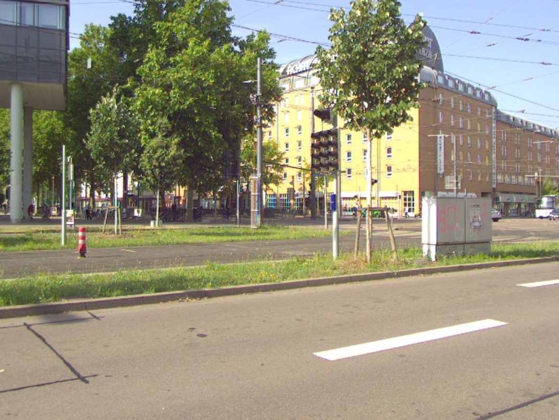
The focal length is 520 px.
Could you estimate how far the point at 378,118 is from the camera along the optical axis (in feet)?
37.1

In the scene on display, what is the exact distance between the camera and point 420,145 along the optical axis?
81.9 m

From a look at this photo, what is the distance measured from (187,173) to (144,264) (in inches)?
1266

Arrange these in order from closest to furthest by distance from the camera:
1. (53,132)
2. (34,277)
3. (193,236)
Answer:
1. (34,277)
2. (193,236)
3. (53,132)

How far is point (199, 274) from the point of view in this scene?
9136 mm

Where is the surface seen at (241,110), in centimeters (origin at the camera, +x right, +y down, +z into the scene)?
(-356, -868, 4695)

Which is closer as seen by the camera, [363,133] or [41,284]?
[41,284]

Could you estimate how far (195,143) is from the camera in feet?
140

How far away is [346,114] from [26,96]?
123 feet

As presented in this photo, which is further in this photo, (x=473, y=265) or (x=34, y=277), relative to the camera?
(x=473, y=265)

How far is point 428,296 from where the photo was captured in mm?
8117

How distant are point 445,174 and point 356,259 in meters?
74.1

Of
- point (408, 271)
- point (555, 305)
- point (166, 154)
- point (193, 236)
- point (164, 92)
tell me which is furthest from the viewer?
point (164, 92)

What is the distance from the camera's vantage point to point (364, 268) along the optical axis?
32.4ft

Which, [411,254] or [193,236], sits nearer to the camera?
[411,254]

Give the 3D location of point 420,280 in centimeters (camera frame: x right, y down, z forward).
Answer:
(241, 117, 959)

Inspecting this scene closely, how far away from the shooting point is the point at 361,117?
11.5 meters

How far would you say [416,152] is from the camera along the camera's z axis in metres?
80.9

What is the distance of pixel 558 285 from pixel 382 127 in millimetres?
4250

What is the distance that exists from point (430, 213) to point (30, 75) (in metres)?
32.2

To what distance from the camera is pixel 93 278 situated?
8.77 m

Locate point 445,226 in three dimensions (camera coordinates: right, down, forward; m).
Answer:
(3.93, 0.36, 13.24)

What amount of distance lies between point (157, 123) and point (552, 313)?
30671mm
